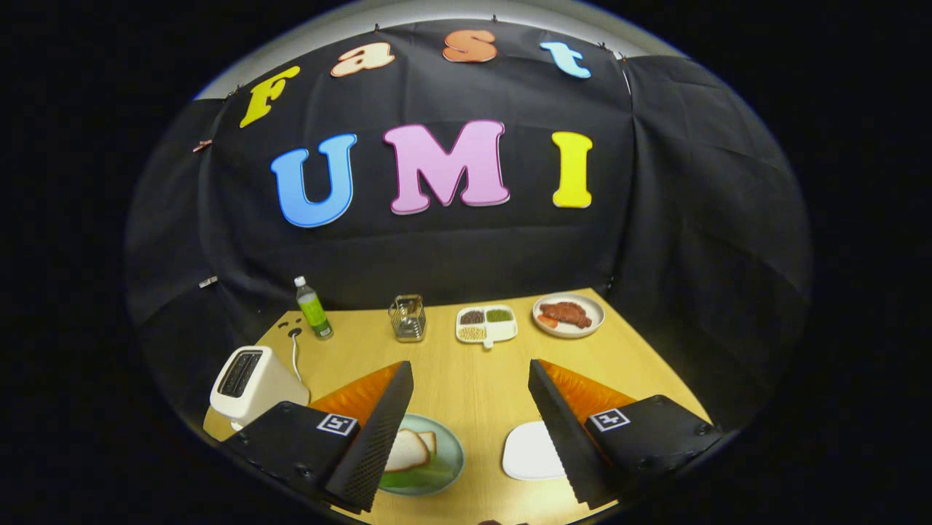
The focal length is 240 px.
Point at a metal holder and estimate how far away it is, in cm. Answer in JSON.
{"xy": [408, 319], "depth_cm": 58.1}
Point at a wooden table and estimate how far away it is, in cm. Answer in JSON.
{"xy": [466, 394], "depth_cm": 41.4}
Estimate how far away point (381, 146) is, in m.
0.586
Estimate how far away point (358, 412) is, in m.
0.077
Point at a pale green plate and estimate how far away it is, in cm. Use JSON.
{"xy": [453, 446], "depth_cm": 28.0}
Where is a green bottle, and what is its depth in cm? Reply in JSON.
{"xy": [313, 310], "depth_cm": 55.5}
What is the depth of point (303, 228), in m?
0.655
